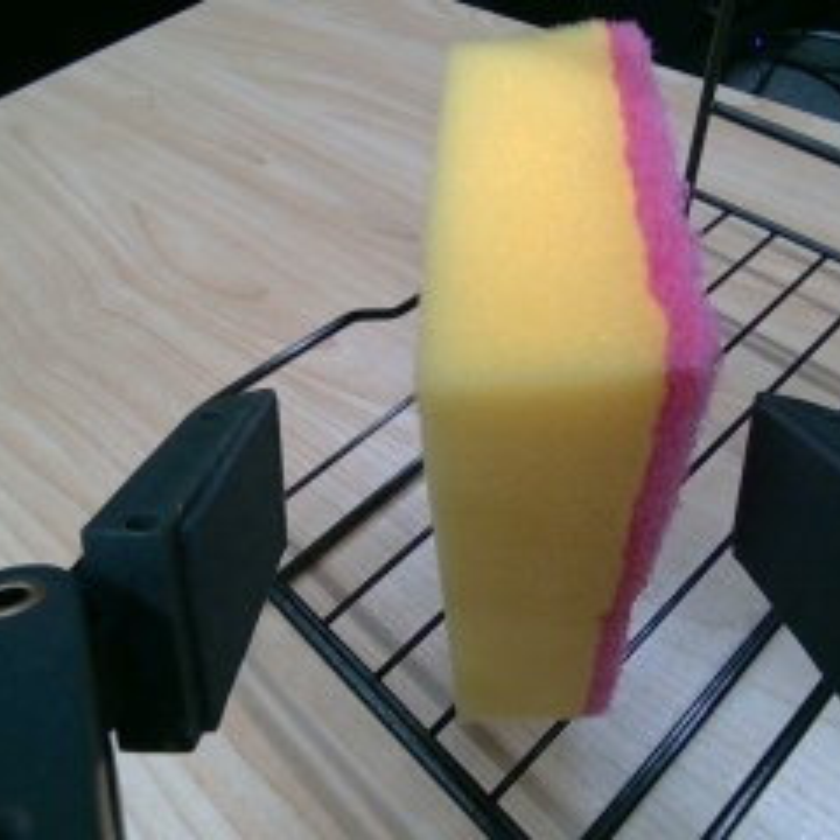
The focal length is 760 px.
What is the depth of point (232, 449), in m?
0.085
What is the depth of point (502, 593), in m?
0.105
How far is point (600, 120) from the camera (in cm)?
9.3
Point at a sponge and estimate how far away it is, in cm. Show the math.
Location: (568, 369)
Endpoints: (418, 371), (715, 371)
Apparent span = 715 − 418 = 297 px
Physical span ≈ 2.8 cm
Distance = focal length × physical span / apparent span = 760 × 2.8 / 297 = 7.2 cm
